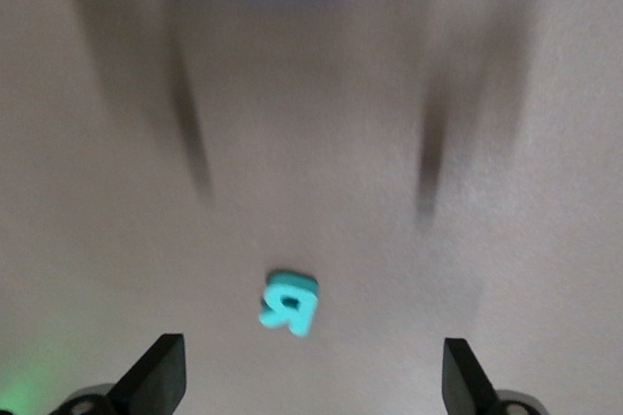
[request] What's the depth to the teal letter at 290,293?
[reply] around 21.3 centimeters
[request] What's the grasp width for the teal letter at 290,293?
[reply] around 2.6 centimeters
